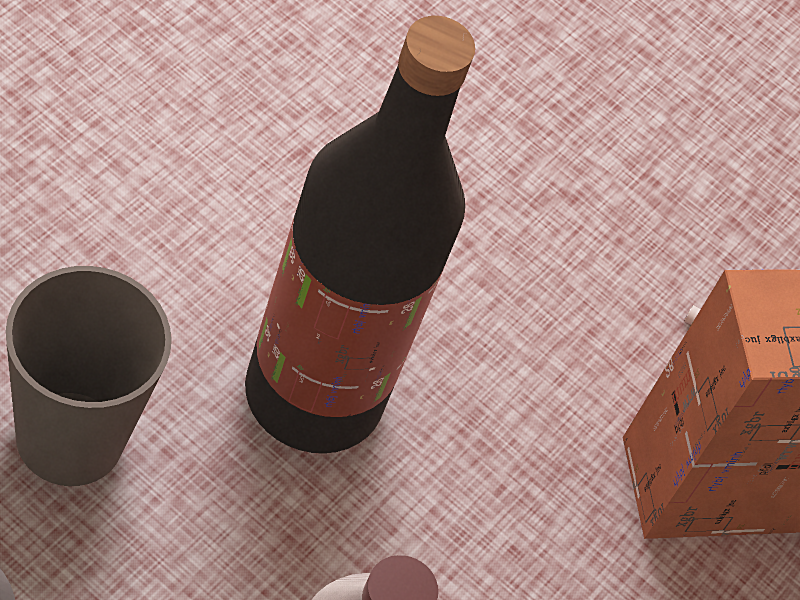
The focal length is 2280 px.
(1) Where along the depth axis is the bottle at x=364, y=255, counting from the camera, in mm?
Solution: 1042 mm
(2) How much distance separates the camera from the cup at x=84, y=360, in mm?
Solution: 1161 mm
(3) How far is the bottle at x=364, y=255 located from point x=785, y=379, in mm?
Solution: 208 mm
